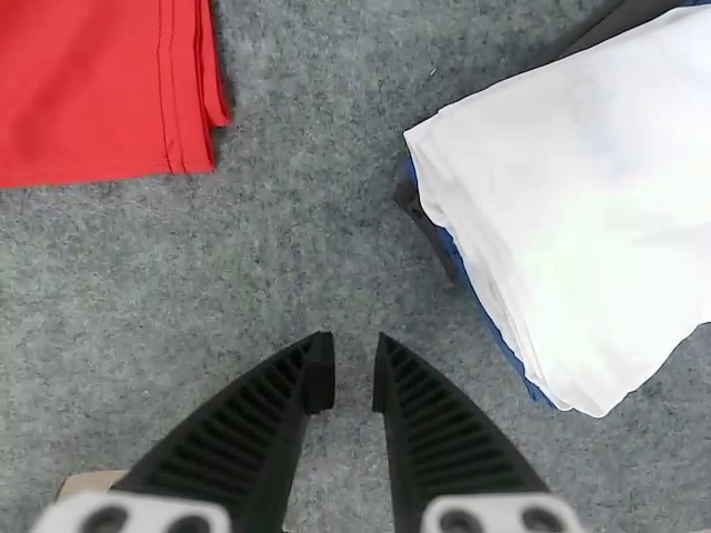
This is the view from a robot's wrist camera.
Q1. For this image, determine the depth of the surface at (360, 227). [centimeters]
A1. It's about 25.6 centimeters away.

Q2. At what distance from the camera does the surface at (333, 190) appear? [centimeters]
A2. About 25.1 centimeters from the camera.

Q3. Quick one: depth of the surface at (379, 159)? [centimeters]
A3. Roughly 25.1 centimeters from the viewpoint.

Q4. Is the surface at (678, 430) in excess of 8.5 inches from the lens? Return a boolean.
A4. true

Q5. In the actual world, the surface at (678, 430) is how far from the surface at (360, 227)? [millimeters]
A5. ~228 millimeters

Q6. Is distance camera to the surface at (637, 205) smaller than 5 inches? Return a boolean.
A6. false

